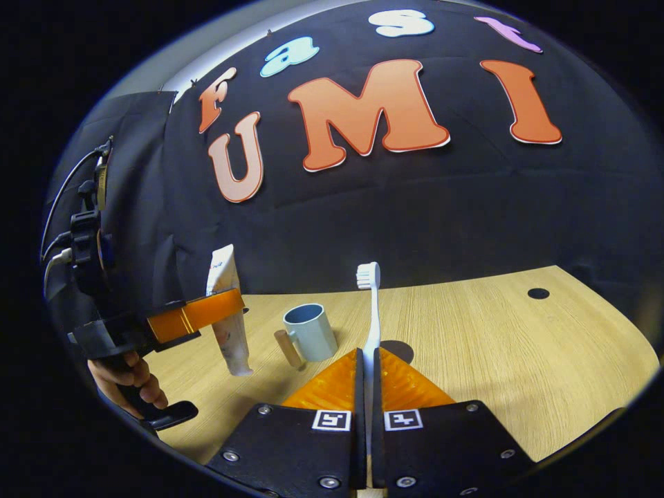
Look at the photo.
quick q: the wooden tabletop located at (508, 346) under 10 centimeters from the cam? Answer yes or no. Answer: no
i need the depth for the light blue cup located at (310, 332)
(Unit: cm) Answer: 34.7
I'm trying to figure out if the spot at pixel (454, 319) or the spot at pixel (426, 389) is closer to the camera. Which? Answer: spot at pixel (426, 389)
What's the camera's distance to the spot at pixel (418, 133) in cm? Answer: 40.2
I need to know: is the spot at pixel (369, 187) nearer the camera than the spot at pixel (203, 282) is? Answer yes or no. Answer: yes
